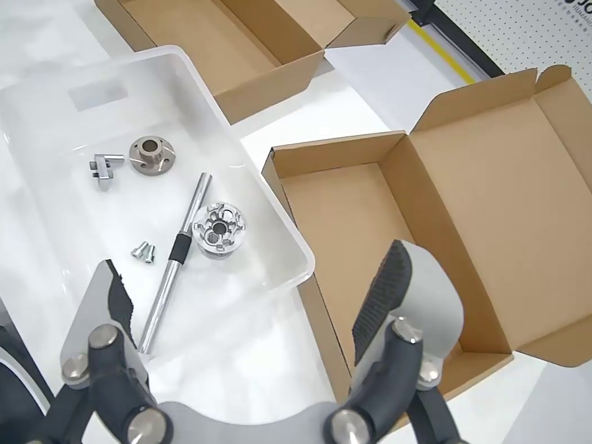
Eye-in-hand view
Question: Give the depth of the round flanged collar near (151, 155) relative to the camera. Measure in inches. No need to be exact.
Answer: 13 inches

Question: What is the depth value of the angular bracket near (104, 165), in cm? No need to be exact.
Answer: 32 centimeters

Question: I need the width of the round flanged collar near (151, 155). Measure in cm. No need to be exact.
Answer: 6 centimeters

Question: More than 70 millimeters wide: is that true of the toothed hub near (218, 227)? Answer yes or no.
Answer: no

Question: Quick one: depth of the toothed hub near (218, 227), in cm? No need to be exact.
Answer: 29 centimeters

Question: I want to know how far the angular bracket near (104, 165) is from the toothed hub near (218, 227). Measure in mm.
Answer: 165 millimeters

